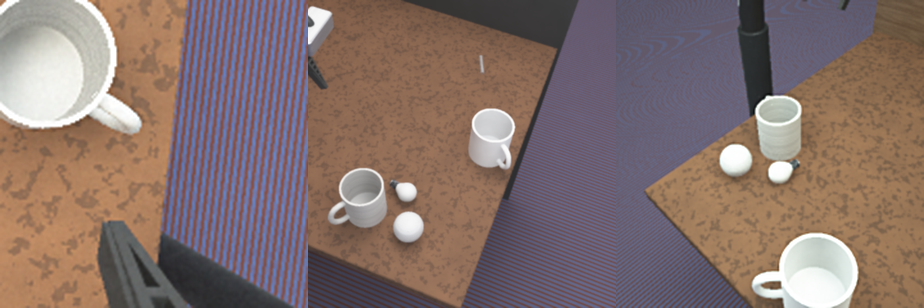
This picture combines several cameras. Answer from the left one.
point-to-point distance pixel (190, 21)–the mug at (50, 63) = 39.5 in
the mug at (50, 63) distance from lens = 14.9 in
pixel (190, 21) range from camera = 52.7 in
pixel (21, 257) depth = 15.0 in
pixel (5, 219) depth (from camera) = 14.8 in
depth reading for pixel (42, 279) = 15.2 in
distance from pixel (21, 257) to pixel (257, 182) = 42.3 in
